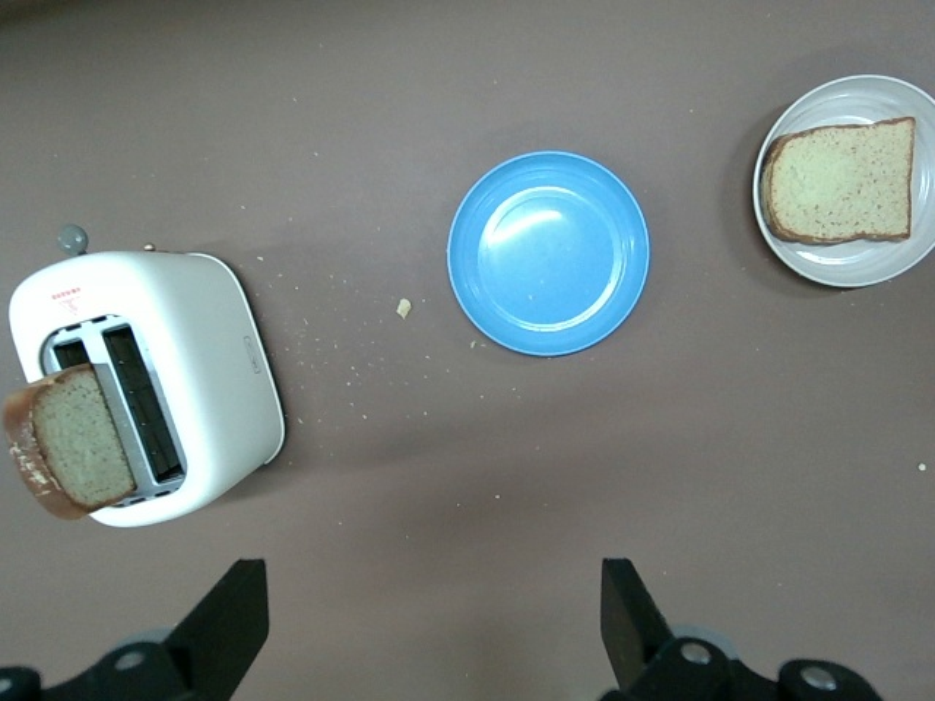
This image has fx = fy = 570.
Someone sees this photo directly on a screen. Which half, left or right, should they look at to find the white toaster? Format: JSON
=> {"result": "left"}
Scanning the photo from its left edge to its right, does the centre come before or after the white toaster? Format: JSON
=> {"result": "after"}
